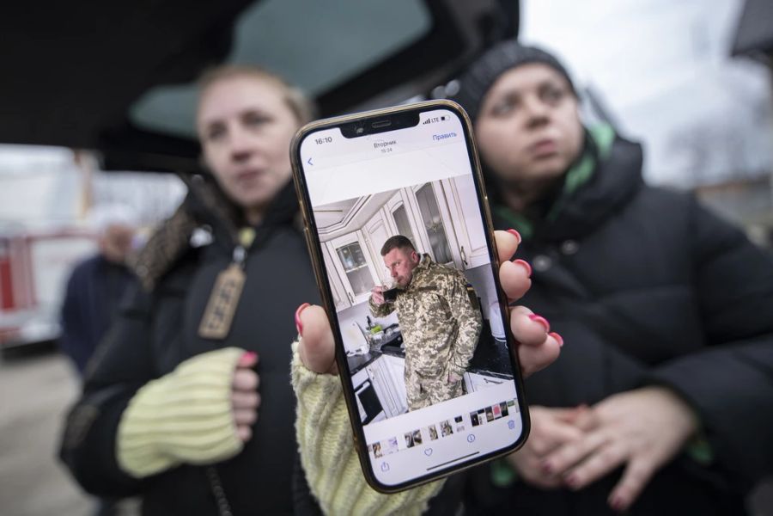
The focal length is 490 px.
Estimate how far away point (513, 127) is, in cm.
27.6
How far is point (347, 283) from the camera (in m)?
0.186
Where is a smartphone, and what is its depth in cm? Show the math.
Pixel: (435, 297)
Opposite edges: (374, 111), (449, 472)
Apparent span = sqrt((449 - 374)^2 + (472 - 111)^2) = 369 px
True span: about 14.3 cm
Depth = focal length * true span / apparent span = 490 * 14.3 / 369 = 19.0 cm
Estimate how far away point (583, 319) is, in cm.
28.1
